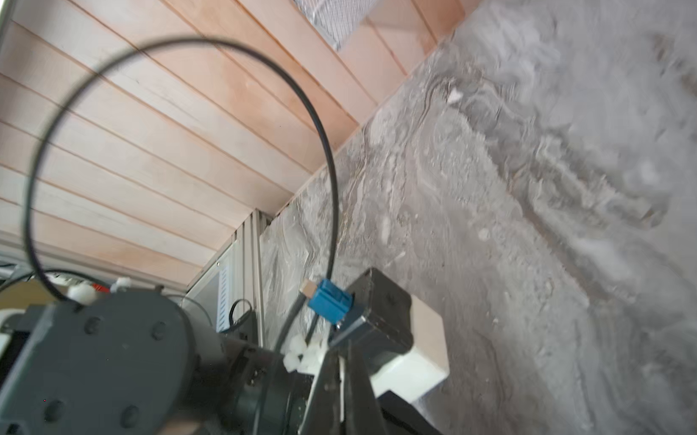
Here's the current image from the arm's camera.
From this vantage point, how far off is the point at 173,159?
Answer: Around 0.495 m.
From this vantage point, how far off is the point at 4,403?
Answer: Around 0.095 m.
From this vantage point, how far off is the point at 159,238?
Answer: Around 0.603 m.
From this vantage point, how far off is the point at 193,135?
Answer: Around 0.477 m.
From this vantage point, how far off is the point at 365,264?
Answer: Around 0.353 m.
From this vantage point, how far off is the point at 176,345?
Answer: Around 0.110 m.
